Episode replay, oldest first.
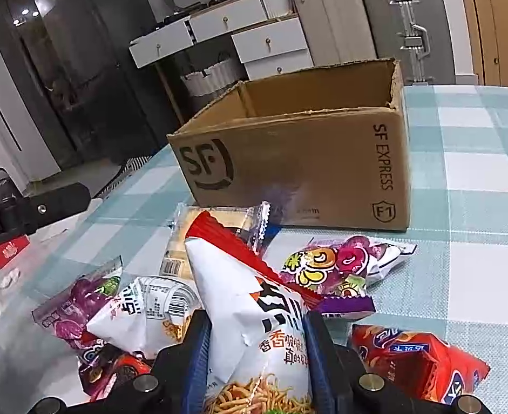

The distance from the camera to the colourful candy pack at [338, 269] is 22.5 cm.
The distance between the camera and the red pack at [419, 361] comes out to 12.3 cm.
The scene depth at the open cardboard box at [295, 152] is 27.8 cm.
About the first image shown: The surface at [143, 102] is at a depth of 220.3 cm.
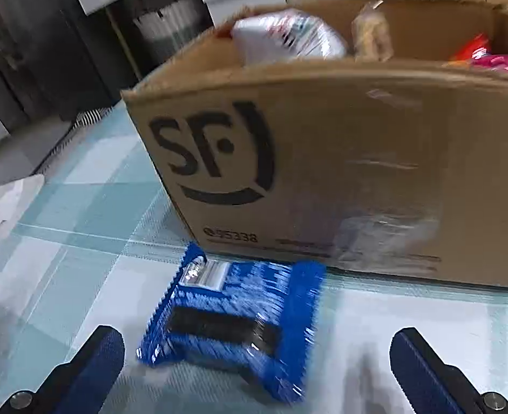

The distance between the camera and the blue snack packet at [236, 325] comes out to 14.4 cm.
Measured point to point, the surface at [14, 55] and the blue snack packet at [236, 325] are 275.4 cm apart.
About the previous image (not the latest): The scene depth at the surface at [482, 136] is 37.2 cm.
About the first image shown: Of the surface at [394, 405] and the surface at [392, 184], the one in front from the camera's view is the surface at [394, 405].
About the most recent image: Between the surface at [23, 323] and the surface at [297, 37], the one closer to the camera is the surface at [297, 37].
